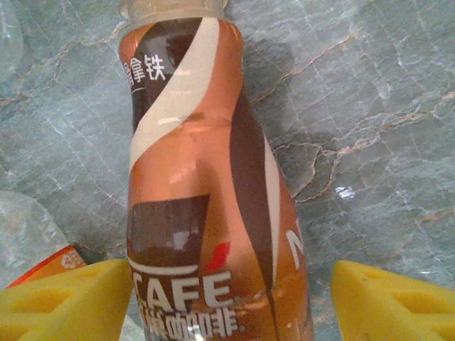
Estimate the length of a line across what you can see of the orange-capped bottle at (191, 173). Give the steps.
Real size ≈ 4.2 cm
Opposite edges: (129, 180), (276, 164)
Apparent size = √((276 − 129)² + (180 − 164)²) = 148 px
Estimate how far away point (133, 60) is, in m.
0.07
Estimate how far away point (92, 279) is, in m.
0.07
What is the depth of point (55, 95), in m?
0.11
